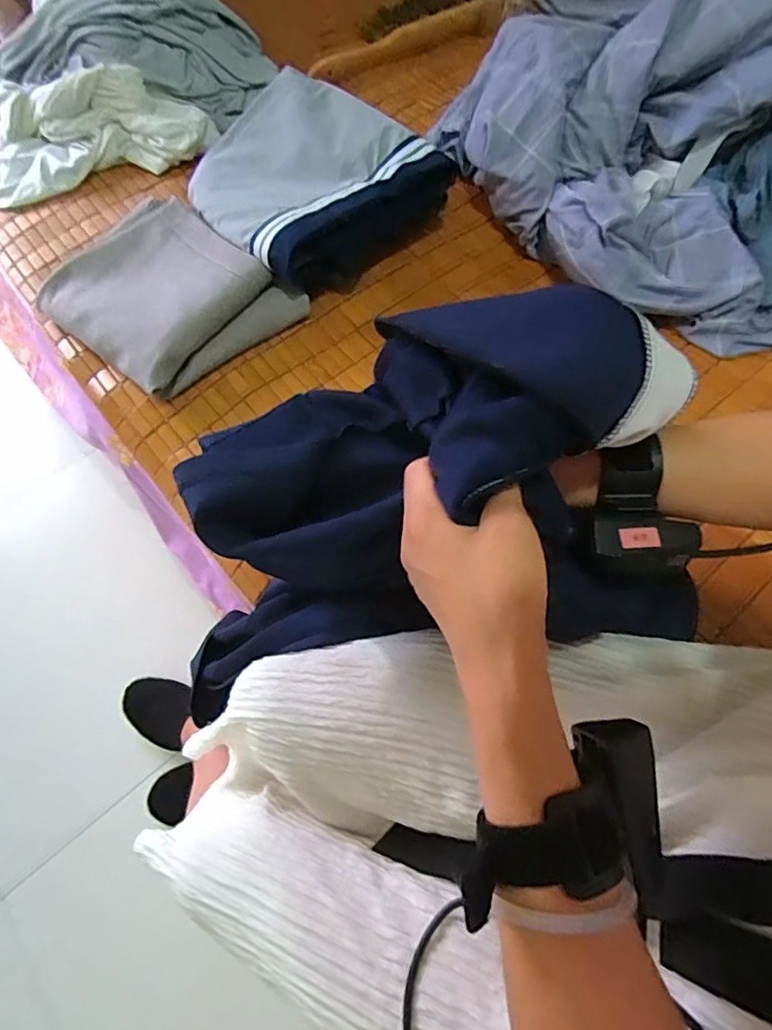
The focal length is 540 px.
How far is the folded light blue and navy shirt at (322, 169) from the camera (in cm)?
65.5
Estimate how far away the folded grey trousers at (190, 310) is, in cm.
60.8
